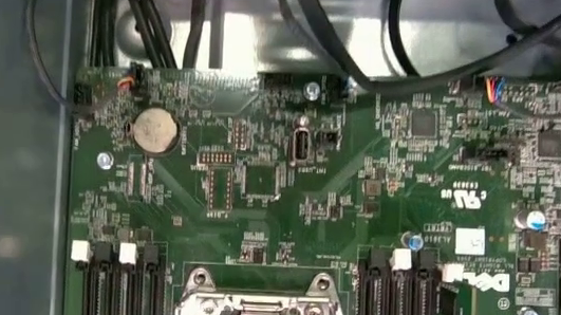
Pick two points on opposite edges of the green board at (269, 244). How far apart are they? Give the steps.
Physical size ≈ 22.4 cm
Opposite edges: (70, 233), (559, 262)
Apparent size = sqrt((559 - 70)^2 + (262 - 233)^2) = 490 px
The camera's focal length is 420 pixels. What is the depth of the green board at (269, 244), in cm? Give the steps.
Distance = focal length * physical size / apparent size = 420 * 22.4 / 490 = 19.2 cm
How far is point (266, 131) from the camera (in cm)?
19.4
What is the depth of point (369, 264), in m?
0.17
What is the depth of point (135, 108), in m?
0.20
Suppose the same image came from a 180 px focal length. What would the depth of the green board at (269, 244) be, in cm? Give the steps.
Distance = focal length * physical size / apparent size = 180 * 22.4 / 490 = 8.2 cm
